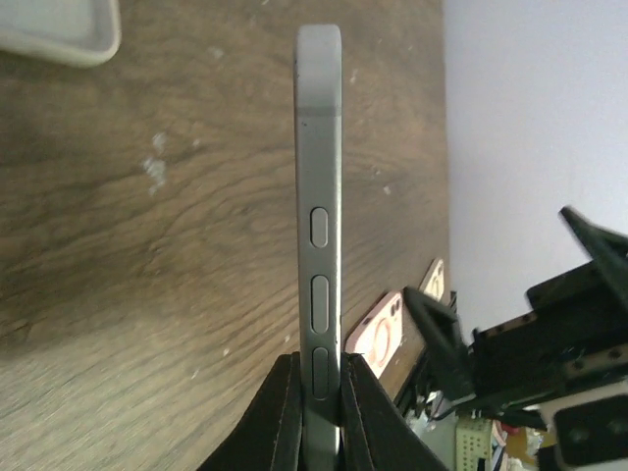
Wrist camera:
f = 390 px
In this picture, how far from the camera is the point at (526, 443), in centimetres? Reply in plain English.

The depth of the point at (526, 443) is 135.5 centimetres.

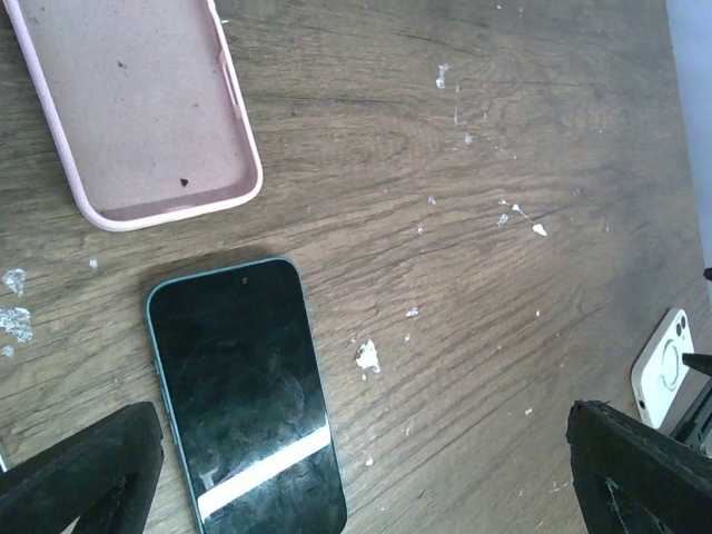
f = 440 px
In this picture, how far from the camera is the point at (572, 31), in centimetres? Reply in plain English.

The depth of the point at (572, 31) is 41.9 centimetres.

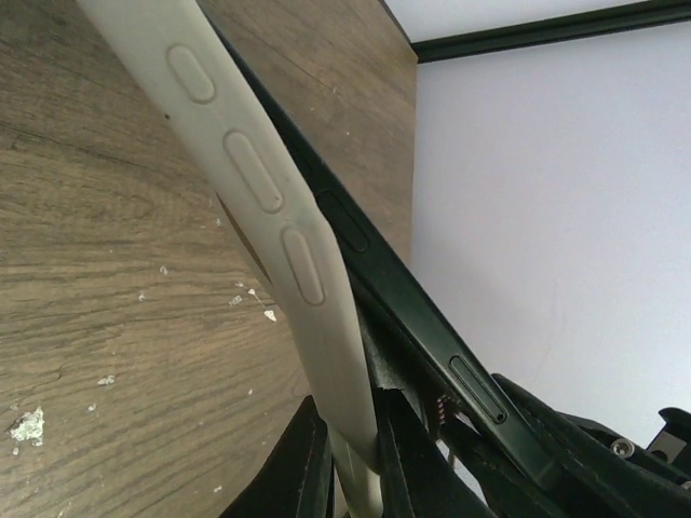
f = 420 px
In this picture, how far from the camera is the point at (103, 392), in centimetres? Reply in plain English.

The depth of the point at (103, 392) is 24.6 centimetres.

